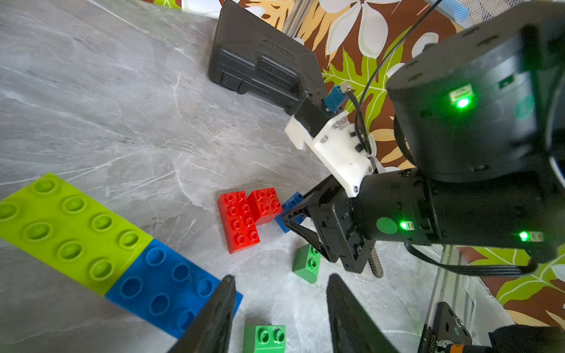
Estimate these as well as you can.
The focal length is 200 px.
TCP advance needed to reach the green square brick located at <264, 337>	3.5cm
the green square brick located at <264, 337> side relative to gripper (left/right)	left
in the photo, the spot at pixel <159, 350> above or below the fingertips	below
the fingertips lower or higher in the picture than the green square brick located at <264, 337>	higher
